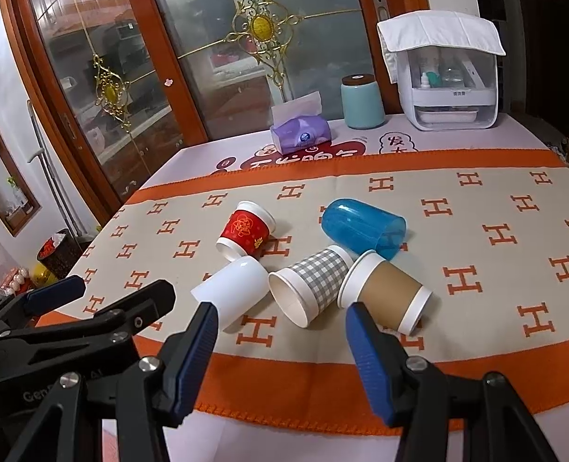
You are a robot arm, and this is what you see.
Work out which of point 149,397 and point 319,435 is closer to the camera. Looks like point 149,397.
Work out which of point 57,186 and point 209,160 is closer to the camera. Looks like point 209,160.
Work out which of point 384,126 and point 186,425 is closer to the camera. Looks like point 186,425.
